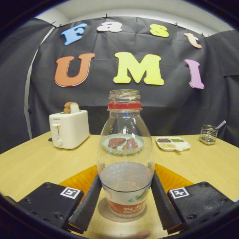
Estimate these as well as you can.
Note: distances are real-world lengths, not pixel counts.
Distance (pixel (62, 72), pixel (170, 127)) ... 0.874 m
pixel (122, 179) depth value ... 0.089 m
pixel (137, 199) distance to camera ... 0.093 m
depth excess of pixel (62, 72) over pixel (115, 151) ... 0.542 m
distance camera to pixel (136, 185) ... 0.089 m
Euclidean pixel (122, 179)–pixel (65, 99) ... 0.705 m
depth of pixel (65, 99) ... 0.653 m
